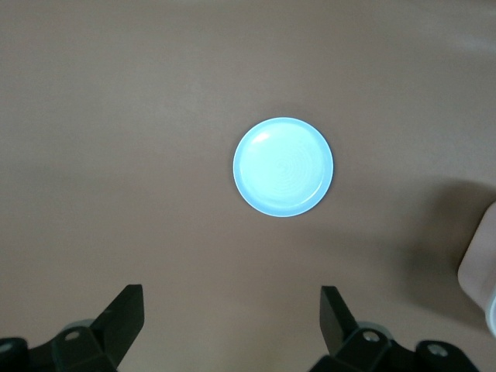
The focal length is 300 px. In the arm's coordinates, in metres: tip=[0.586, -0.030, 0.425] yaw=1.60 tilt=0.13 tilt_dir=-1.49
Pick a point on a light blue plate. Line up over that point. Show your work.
Light blue plate: pixel (283, 167)
Where the gripper would land: (273, 200)
Gap right in the picture ≈ 0.020 m
Gap up in the picture ≈ 0.063 m
Picture right, in the arm's axes = (cos(yaw), sin(yaw)) = (cos(1.60), sin(1.60)) = (-0.029, 1.000)
Picture up, in the arm's axes = (-sin(yaw), cos(yaw)) = (-1.000, -0.029)
Move = gap right · picture right + gap up · picture up = 0.020 · (-0.029, 1.000) + 0.063 · (-1.000, -0.029) = (-0.064, 0.018) m
Target = tip + move = (0.586, -0.030) + (-0.064, 0.018) = (0.522, -0.012) m
Length of the move = √((-0.064)² + 0.018²) = 0.066 m
Already lined up (within 0.02 m)? 0.066 ≥ 0.02, so no
